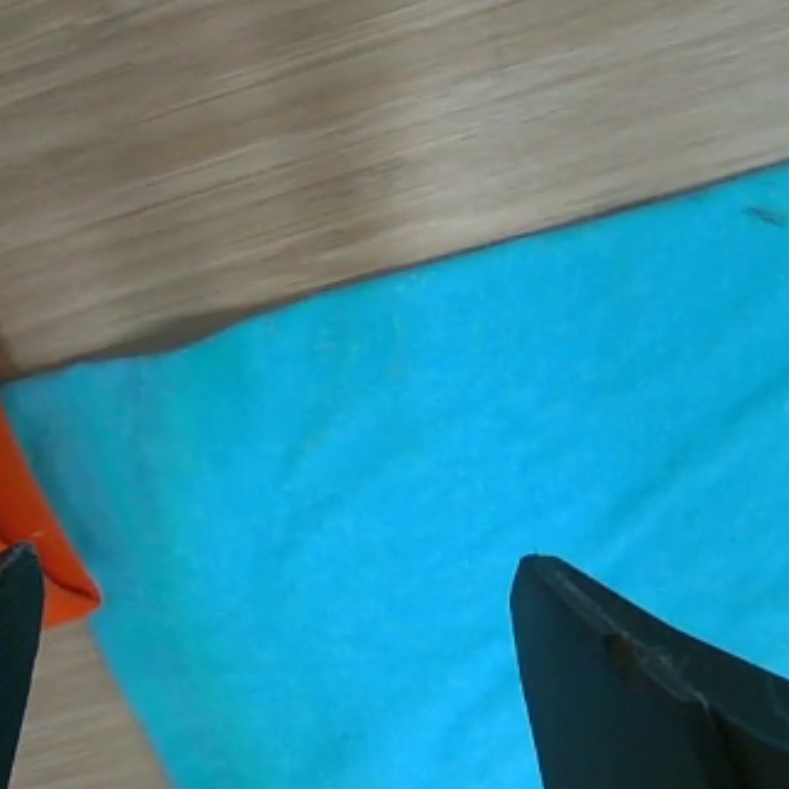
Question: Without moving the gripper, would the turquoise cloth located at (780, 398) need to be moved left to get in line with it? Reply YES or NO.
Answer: YES.

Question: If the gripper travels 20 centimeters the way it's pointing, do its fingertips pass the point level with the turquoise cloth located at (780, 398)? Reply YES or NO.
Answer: YES.

